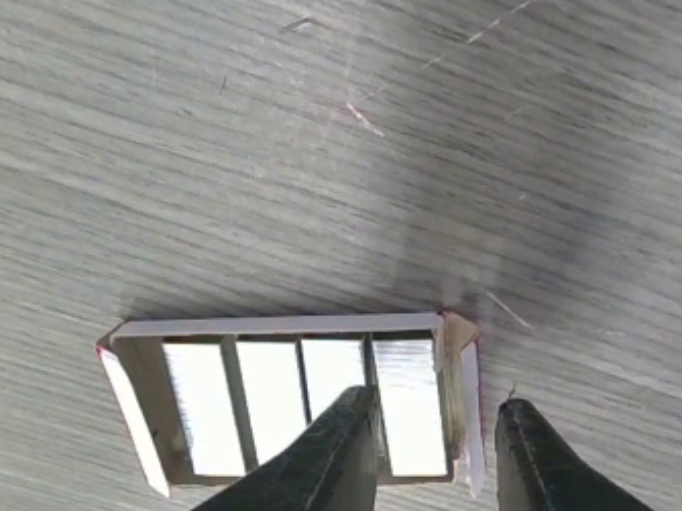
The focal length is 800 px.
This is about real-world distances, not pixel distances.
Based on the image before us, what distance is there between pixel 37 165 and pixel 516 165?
0.089 m

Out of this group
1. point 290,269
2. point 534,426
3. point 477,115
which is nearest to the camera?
point 534,426

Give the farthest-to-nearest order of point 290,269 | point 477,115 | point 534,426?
point 290,269 → point 477,115 → point 534,426

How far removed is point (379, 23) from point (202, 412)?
8.8cm

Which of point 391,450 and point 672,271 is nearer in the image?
point 672,271

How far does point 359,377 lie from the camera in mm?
161

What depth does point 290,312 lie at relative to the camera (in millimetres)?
165

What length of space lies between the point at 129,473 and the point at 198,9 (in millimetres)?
113

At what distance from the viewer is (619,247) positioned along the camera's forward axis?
0.145 m

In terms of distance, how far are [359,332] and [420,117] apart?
1.74 inches

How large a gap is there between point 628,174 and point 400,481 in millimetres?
83

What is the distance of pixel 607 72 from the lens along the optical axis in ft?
0.428

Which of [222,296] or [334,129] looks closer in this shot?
[334,129]

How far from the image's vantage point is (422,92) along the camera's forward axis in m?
0.138

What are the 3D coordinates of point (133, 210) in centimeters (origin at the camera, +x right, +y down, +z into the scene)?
(-3.9, -0.8, 16.0)

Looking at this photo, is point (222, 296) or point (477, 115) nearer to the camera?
point (477, 115)

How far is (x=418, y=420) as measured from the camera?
16.4 cm

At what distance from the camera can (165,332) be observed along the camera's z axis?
0.548ft

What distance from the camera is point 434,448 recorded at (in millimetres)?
166

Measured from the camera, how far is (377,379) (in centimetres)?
16.1

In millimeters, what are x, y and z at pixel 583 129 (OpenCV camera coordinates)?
(42, -22, 136)

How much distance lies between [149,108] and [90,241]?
1.26 inches

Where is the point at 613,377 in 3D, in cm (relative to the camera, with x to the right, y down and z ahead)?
(5.7, 2.5, 16.0)
